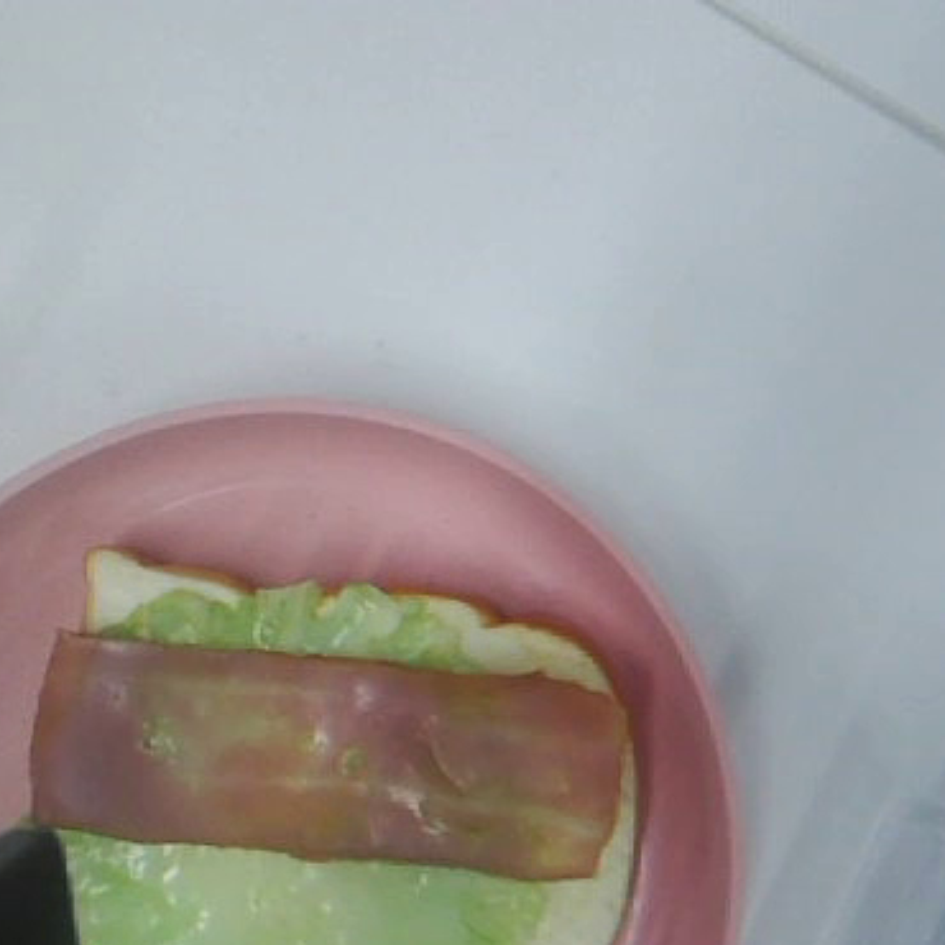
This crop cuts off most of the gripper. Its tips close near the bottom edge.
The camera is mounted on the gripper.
Within 3.6 centimeters, is the end effector aimed at the bacon near (302, 754)? Write 1 for yes and 0 for no. 0
Along the approach axis only, how far from the fingertips to the bacon near (302, 754) (cm)? Number only. 14.5
